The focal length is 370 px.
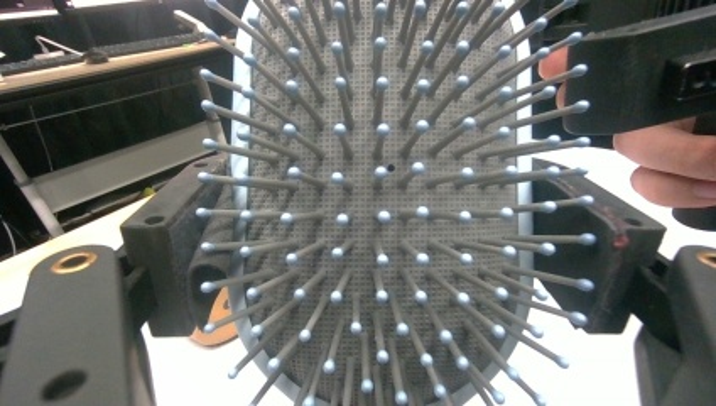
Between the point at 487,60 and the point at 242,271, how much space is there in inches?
3.29

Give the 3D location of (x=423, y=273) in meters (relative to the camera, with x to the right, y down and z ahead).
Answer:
(0.017, 0.018, 0.095)

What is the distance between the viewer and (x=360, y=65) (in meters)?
0.100

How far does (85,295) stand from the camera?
61 millimetres

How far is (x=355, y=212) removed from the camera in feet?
0.312

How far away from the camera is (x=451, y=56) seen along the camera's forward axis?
0.320ft

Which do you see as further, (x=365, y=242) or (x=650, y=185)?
(x=650, y=185)

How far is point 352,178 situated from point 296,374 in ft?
0.183

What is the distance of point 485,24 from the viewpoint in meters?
0.095

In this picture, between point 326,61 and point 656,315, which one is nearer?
point 656,315

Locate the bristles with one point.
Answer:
[380, 220]

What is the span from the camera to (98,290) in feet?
0.203

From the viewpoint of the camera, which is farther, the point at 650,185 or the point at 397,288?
the point at 650,185

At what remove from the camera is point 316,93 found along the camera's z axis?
10.1 centimetres

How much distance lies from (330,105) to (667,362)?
92 millimetres

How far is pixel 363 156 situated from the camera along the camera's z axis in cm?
9.7

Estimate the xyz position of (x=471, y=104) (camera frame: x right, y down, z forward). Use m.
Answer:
(0.031, -0.027, 0.100)

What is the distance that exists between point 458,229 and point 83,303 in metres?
0.082
